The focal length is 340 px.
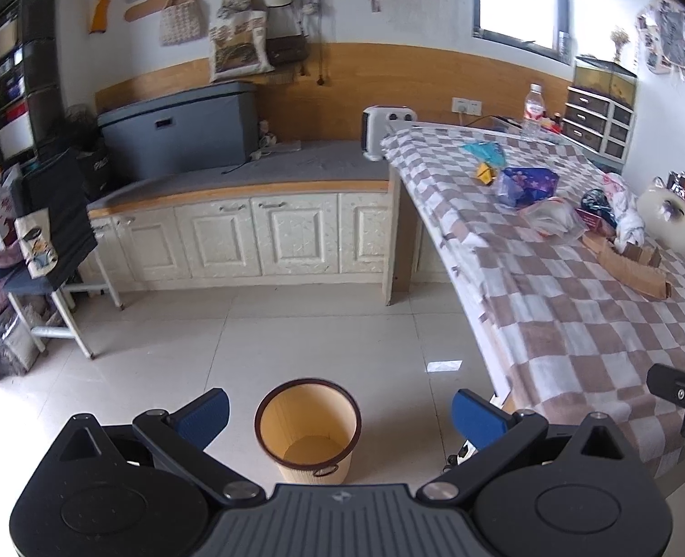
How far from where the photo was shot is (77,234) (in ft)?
3.45

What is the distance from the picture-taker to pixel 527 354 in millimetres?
244

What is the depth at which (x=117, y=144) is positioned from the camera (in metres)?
1.25

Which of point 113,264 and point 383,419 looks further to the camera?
point 113,264

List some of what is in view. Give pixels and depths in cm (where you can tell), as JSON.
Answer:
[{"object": "floor", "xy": [205, 345], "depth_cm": 123.9}, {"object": "tan round plastic bin", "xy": [306, 431], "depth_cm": 89.5}, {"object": "grey-topped counter", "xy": [269, 171], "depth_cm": 129.7}, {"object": "folding stand", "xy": [38, 244]}, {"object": "large grey storage box", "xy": [178, 122], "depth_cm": 123.5}]

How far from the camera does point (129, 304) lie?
145.2cm

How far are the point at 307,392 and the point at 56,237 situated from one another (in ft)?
3.53

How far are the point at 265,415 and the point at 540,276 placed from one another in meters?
0.67

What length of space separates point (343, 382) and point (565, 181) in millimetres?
897

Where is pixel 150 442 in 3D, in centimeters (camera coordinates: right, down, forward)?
(-5.2, 4.2, 7.2)

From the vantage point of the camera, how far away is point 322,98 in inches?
60.85

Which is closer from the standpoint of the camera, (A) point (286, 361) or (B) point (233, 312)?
(A) point (286, 361)

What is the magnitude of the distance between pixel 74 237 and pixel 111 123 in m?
0.58

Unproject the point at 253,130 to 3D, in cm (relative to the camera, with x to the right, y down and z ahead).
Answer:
(-42.0, -71.6, 147.8)

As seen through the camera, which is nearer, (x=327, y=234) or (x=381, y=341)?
(x=381, y=341)

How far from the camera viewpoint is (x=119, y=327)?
1.31 metres

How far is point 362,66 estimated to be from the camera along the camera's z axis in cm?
145.6

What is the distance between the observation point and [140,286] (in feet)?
4.95
